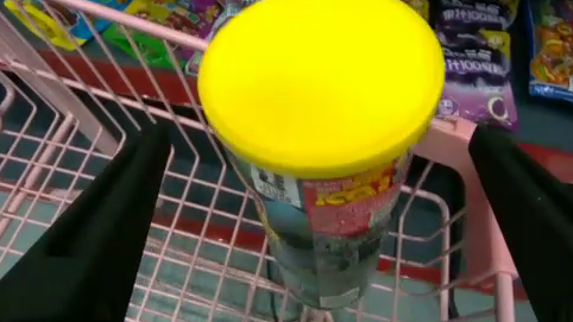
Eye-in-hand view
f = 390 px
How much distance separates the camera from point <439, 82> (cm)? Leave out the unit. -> 9.9
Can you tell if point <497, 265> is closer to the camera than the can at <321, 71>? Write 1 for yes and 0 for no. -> 0
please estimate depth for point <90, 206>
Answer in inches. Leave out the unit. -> 3.6
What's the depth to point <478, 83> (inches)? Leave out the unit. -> 18.3
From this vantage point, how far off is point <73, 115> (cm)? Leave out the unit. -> 36.9
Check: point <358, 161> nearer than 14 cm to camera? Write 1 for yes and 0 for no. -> 1
